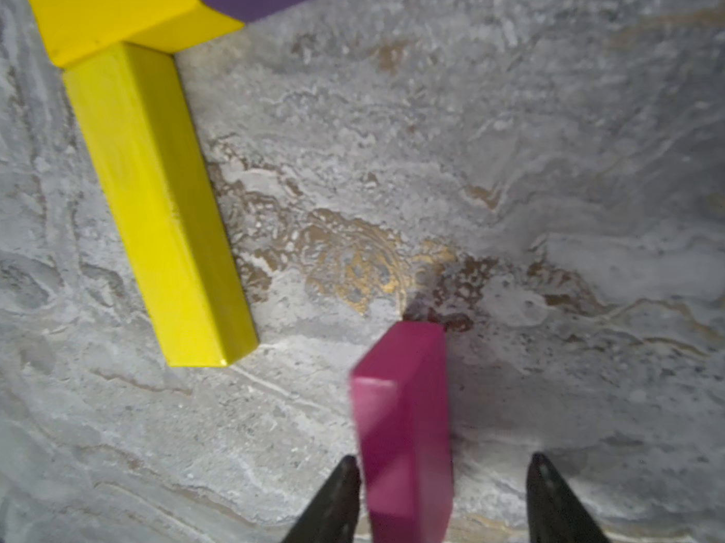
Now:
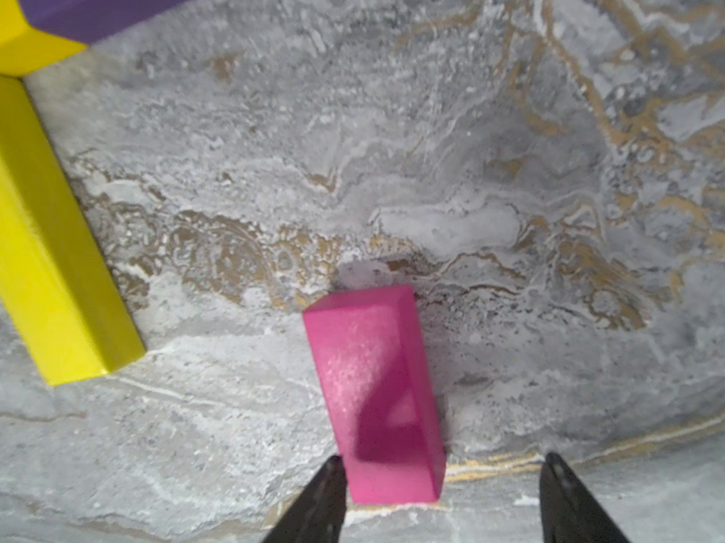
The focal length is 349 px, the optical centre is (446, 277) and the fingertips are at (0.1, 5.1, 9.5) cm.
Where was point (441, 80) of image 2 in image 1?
[662, 91]
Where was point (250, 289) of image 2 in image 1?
[378, 300]
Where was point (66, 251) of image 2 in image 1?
[200, 238]
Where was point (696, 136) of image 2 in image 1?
out of view
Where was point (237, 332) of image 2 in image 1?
[356, 342]
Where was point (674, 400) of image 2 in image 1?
out of view
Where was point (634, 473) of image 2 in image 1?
out of view
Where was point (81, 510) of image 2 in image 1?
[176, 477]
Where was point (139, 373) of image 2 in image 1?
[248, 363]
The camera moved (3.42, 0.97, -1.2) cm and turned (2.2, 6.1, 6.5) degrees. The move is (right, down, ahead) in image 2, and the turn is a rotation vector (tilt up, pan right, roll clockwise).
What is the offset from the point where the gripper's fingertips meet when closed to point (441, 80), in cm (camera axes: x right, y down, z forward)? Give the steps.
In image 1: (662, 91)
Lens distortion: small
Without the rotation = (662, 91) rotated by (-2.2, -6.1, -6.5) degrees = (591, 98)
Parallax in x = 591 − 441 = 150 px
Pixels from centre = 591 − 446 = 145 px
Depth = (focal length × move right − pixels from centre × move ahead) / parallax = (349 × 3.42 − 145 × (-1.2)) / 150 = (1193.58 − (-174)) / 150 = 1367.58 / 150 = 9.1 cm
Right of the camera ≈ -0.1 cm
Down from the camera ≈ -4.8 cm
From the fingertips = (right, down, depth) − fingertips = (-0.1, -4.8, 9.1) − (0.1, 5.1, 9.5) = (-0.2, -9.9, -0.4) cm
Is that point where the fingertips would close? no
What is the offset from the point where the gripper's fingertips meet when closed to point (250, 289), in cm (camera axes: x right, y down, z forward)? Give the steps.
In image 1: (378, 300)
Lens distortion: small
Without the rotation = (378, 300) rotated by (-2.2, -6.1, -6.5) degrees = (342, 324)
Parallax in x = 342 − 250 = 92 px
Pixels from centre = 342 − 446 = -104 px
Depth = (focal length × move right − pixels from centre × move ahead) / parallax = (349 × 3.42 − (-104) × (-1.2)) / 92 = (1193.58 − 124.8) / 92 = 1068.78 / 92 = 11.6 cm
Right of the camera = (x − centre x) × depth / focal length = (250 − 446) × 11.6 / 349 = -6.5 cm
Down from the camera = (y − centre y) × depth / focal length = (289 − 277) × 11.6 / 349 = 0.4 cm
From the fingertips = (right, down, depth) − fingertips = (-6.5, 0.4, 11.6) − (0.1, 5.1, 9.5) = (-6.6, -4.7, 2.1) cm
Is that point where the fingertips would close? no
